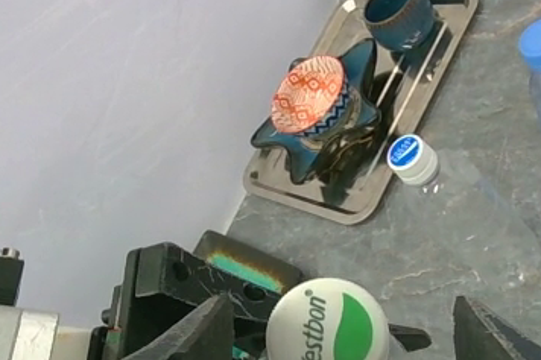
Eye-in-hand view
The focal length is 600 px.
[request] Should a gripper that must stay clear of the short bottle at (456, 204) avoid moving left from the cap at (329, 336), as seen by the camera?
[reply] No.
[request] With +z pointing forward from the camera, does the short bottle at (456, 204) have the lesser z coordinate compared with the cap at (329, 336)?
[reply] No.
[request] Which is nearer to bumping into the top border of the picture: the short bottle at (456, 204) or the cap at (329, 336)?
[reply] The short bottle.
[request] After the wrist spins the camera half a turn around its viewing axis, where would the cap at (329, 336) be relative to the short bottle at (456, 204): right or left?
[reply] Right.
